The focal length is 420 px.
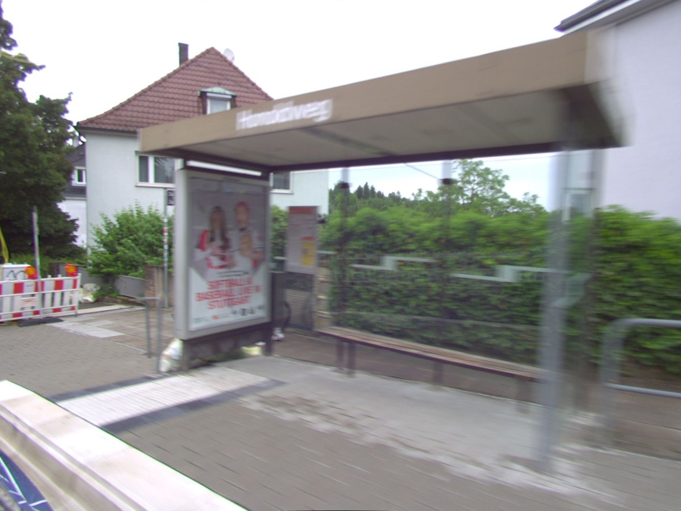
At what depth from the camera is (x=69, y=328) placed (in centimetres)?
897

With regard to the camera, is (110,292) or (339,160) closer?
(339,160)

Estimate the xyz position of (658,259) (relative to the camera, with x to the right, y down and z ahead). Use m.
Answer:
(3.64, 0.05, 4.86)

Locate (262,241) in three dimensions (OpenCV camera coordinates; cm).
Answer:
(-103, -18, 564)

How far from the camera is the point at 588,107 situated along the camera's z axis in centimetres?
259

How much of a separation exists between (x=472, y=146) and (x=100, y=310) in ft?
37.9

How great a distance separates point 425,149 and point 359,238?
2931 millimetres

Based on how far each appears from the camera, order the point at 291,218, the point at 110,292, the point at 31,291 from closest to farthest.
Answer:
the point at 291,218, the point at 31,291, the point at 110,292

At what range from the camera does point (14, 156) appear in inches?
593

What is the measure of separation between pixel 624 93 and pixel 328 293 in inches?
231

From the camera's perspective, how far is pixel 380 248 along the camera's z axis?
7.01 meters

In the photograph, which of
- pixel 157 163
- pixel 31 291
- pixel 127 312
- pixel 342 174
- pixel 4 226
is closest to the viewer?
pixel 342 174

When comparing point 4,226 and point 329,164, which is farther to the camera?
point 4,226

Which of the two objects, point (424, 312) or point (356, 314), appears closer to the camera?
point (424, 312)

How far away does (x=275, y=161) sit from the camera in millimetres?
5597

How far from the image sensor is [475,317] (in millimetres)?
6148

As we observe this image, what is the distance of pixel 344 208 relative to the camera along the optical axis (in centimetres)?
497

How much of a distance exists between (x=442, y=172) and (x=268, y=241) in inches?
96.9

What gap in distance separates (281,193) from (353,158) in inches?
45.9

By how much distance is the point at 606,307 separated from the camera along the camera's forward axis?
520 cm

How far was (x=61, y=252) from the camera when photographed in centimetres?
2237

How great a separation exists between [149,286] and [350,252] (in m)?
7.21

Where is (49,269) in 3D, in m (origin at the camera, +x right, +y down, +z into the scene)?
(-11.95, 0.56, 17.45)
